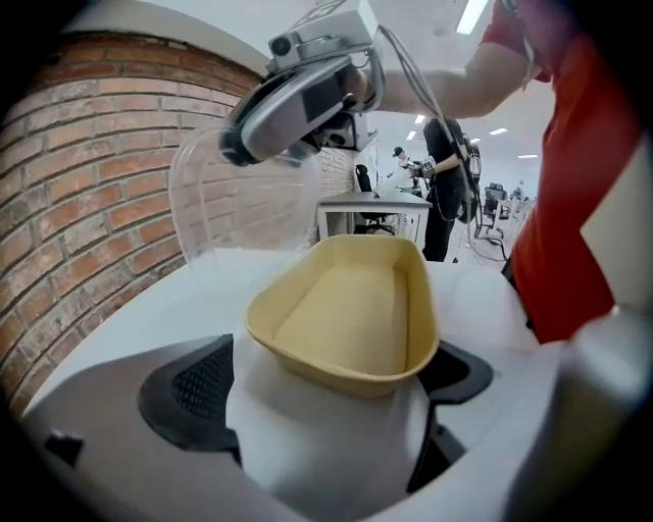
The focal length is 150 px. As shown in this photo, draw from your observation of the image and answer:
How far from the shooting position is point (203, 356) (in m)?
0.057

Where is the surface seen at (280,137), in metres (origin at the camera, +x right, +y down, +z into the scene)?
(-0.026, -0.068, 0.070)

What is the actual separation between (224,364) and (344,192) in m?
2.138

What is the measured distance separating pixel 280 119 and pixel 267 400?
0.184m

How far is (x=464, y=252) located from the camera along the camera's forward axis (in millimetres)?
1947

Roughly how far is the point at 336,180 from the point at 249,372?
1797mm

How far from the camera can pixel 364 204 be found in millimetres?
977

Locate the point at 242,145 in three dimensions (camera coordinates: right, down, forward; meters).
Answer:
(-0.044, -0.060, 0.063)

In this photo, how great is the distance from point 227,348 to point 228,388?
0.097 feet

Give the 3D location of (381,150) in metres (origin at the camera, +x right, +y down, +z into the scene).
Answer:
(1.288, -2.713, 3.206)

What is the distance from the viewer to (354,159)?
239.4cm

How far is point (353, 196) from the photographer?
1.283 meters

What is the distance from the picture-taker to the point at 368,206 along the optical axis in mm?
971

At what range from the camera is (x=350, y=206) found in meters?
1.033

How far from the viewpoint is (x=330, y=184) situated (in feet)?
4.713

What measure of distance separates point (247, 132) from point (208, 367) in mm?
120

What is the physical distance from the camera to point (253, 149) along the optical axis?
2.58 inches
